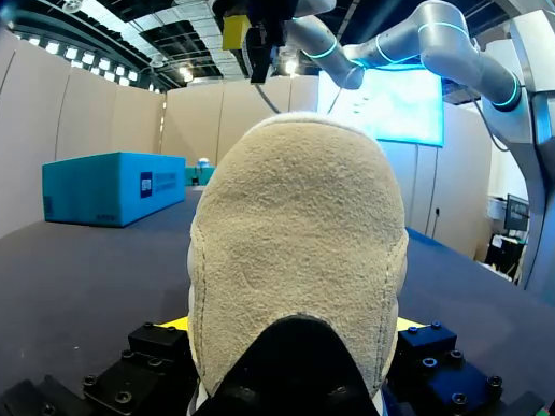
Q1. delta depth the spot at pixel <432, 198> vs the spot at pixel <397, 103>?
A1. about 65 centimetres

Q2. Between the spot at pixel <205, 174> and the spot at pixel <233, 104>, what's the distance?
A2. about 97 centimetres

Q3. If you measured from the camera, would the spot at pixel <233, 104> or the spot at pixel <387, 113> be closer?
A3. the spot at pixel <387, 113>

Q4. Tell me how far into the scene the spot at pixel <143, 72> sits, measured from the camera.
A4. about 416 centimetres

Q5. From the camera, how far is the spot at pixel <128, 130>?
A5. about 209 centimetres

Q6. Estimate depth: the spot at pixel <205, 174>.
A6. about 184 centimetres

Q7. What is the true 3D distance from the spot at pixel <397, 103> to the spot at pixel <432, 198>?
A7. about 122 centimetres

